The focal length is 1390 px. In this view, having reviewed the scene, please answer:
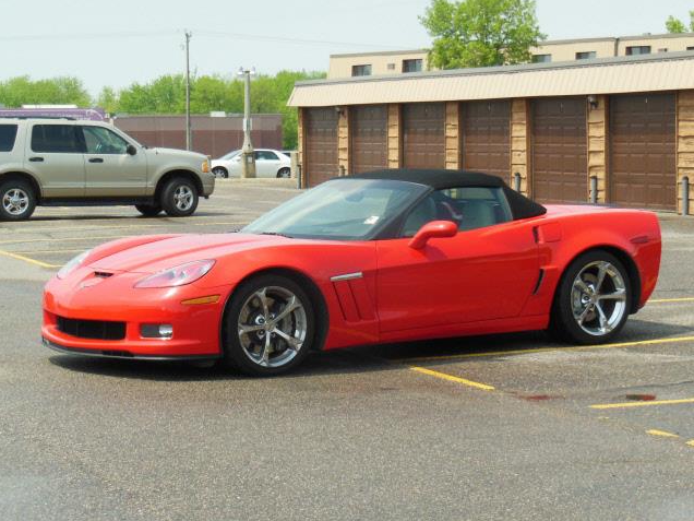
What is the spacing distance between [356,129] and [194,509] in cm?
3579

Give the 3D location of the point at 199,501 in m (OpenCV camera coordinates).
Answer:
(-0.59, 0.96, 5.54)

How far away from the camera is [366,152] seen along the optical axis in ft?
132

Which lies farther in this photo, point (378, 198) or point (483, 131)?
point (483, 131)

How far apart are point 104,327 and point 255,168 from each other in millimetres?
47734

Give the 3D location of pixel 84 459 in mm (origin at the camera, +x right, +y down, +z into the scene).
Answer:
(-1188, 899, 6274)

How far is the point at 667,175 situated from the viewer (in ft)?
96.2

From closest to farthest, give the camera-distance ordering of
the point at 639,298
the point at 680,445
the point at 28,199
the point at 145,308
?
the point at 680,445 < the point at 145,308 < the point at 639,298 < the point at 28,199

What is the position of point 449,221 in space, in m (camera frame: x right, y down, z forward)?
(0.68, -0.26, 9.22)

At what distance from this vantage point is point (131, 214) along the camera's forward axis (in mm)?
27781

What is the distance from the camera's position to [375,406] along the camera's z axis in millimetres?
7575

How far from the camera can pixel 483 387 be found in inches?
323

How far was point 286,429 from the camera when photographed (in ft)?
22.8

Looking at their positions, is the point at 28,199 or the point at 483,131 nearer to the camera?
the point at 28,199

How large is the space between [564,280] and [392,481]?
13.5 feet

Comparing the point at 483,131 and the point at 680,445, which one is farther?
the point at 483,131

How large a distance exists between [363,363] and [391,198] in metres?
1.15

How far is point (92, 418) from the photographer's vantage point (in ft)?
23.6

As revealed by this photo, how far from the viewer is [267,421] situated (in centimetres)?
716

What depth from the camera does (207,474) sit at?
601 cm

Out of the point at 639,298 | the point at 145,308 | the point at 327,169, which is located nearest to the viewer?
the point at 145,308

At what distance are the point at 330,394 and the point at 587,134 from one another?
954 inches

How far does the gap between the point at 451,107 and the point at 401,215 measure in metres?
27.1
